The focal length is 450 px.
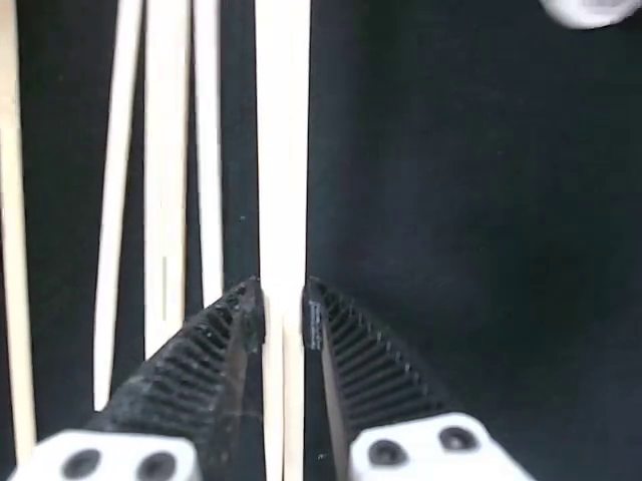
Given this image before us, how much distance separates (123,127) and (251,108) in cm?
4.4

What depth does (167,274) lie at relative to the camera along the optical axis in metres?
0.162

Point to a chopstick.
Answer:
(282, 150)

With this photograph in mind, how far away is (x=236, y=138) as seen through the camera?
162 mm

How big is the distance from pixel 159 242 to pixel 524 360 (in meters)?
0.146

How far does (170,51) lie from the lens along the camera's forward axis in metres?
0.156

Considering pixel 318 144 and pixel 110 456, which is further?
pixel 318 144

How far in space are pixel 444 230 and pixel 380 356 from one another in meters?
0.082

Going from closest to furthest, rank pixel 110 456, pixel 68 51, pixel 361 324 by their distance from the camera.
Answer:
pixel 110 456
pixel 361 324
pixel 68 51

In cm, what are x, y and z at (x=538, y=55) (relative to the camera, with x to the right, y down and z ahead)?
(8.3, -6.7, 17.1)

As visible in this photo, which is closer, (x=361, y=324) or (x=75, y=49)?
(x=361, y=324)

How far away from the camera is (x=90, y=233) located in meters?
0.159

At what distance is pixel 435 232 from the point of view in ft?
0.565

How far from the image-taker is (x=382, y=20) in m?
0.164

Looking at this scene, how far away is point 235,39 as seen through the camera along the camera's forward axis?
15.9 centimetres

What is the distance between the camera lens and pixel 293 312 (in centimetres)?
14.1

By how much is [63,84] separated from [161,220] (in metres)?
0.056

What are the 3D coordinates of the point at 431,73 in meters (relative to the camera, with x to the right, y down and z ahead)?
(0.043, -0.059, 0.168)
